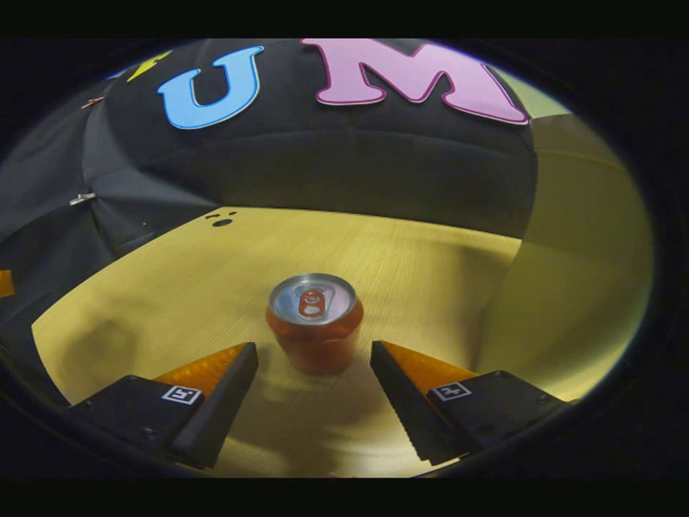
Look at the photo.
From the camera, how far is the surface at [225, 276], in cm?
It's about 34.8 cm away.
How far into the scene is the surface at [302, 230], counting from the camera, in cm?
50.6 cm, roughly.
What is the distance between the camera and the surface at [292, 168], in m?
I'd estimate 0.486 m.
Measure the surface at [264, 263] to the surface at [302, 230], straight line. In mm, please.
The distance is about 155 mm.
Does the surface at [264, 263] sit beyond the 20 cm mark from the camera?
yes
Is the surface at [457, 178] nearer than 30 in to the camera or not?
yes
